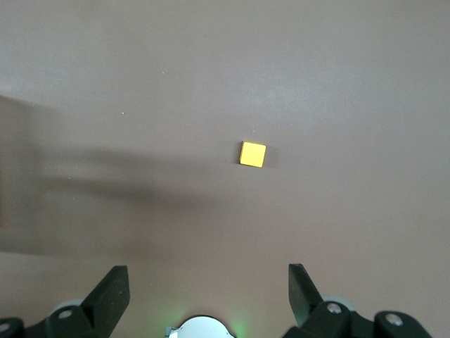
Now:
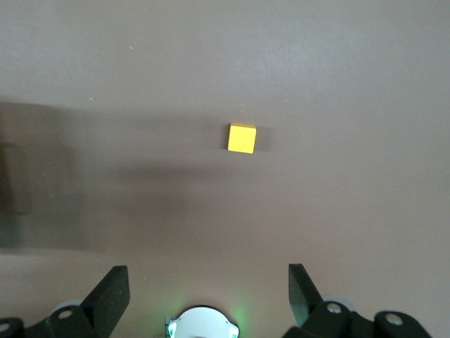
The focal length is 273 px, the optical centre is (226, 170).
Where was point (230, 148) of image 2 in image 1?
[241, 162]
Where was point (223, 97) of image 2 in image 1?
[237, 118]
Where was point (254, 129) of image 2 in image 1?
[264, 146]
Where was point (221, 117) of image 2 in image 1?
[235, 135]
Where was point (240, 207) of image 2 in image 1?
[246, 217]
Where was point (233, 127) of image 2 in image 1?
[245, 143]
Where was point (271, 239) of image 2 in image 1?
[273, 249]
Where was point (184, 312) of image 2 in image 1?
[185, 321]
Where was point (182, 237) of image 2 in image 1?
[190, 244]
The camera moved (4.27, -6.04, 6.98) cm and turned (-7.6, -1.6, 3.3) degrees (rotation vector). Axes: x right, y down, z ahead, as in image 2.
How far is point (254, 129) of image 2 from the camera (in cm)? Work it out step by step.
Match in image 1: (264, 146)
Lens distortion: small
Corrected for the turn = (264, 146) rotated by (7.6, 1.6, -3.3) degrees = (270, 106)
Disparity in y = 106 − 129 = -23 px
Pixels from centre = 106 − 170 = -64 px
Depth = (focal length × move down − pixels from centre × move ahead) ÷ disparity = (273 × (-6.04) − (-64) × 6.98) ÷ (-23) = (-1648.92 − (-446.72)) ÷ (-23) = -1202.2 ÷ (-23) = 52.3 cm
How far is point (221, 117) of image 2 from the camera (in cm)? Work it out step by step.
Match in image 1: (235, 135)
Lens distortion: small
Corrected for the turn = (235, 135) rotated by (7.6, 1.6, -3.3) degrees = (240, 97)
Disparity in y = 97 − 117 = -20 px
Pixels from centre = 97 − 170 = -73 px
Depth = (focal length × move down − pixels from centre × move ahead) ÷ disparity = (273 × (-6.04) − (-73) × 6.98) ÷ (-20) = (-1648.92 − (-509.54)) ÷ (-20) = -1139.38 ÷ (-20) = 57.0 cm
